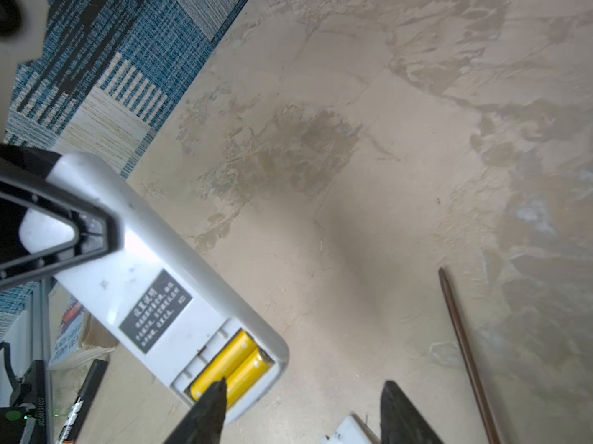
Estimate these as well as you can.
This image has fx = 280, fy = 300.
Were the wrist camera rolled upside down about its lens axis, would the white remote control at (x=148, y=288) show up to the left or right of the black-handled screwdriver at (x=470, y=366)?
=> Right.
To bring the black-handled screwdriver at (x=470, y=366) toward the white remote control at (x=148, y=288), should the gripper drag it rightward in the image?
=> No.
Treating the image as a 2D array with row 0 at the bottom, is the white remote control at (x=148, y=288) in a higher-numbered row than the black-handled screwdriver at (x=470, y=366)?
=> Yes.
